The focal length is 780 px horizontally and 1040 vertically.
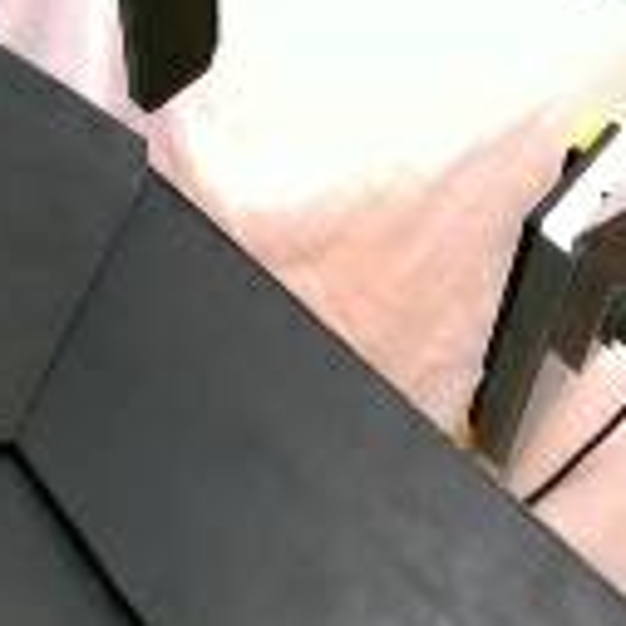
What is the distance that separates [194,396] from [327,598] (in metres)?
0.14

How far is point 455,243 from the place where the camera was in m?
0.59

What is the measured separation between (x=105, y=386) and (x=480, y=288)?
0.28m

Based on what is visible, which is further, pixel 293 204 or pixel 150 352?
pixel 293 204

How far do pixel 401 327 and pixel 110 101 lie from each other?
377mm

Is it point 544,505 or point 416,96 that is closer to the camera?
point 544,505

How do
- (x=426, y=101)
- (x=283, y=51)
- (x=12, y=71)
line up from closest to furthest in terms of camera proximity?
(x=12, y=71), (x=426, y=101), (x=283, y=51)

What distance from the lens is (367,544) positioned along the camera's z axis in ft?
1.46

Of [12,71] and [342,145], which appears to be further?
[342,145]

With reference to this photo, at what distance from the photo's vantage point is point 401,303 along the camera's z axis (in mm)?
601

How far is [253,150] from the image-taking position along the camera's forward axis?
2.207 feet

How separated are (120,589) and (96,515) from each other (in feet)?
0.14

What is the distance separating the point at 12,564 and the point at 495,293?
36.0 cm

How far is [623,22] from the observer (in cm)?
55.0

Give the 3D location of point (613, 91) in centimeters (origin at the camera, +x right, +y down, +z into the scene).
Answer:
(20.7, -11.4, 55.0)

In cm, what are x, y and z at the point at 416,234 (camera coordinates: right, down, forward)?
(7.9, -4.5, 60.1)

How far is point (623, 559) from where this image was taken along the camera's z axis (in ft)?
1.71

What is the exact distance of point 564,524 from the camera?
540 mm

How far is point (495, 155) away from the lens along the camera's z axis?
1.901 feet

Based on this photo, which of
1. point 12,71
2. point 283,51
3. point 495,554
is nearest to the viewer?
point 495,554

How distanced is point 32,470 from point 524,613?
11.83 inches

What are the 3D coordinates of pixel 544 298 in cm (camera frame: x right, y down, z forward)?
(3.3, -0.1, 11.2)

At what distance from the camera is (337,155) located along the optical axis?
0.64 meters
